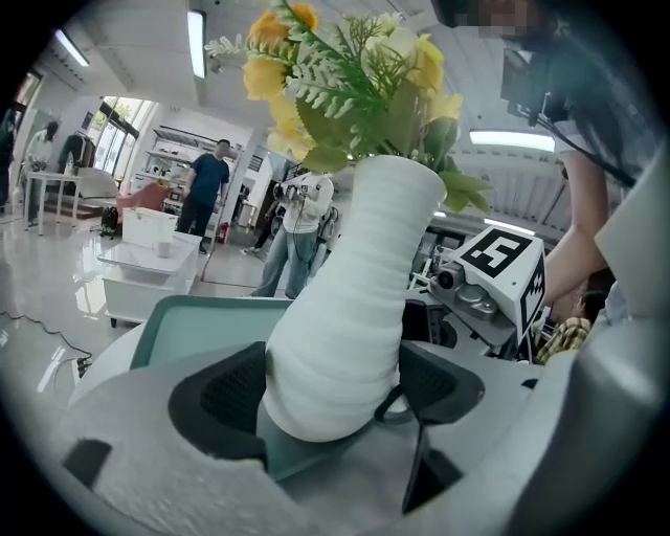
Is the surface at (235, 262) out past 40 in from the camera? yes
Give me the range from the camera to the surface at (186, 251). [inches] around 33.1 in
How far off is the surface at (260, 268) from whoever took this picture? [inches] around 94.1 in
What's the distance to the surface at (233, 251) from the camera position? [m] around 2.617 m
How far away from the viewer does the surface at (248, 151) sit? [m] around 2.647 m
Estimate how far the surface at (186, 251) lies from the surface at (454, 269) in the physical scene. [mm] around 1326 mm
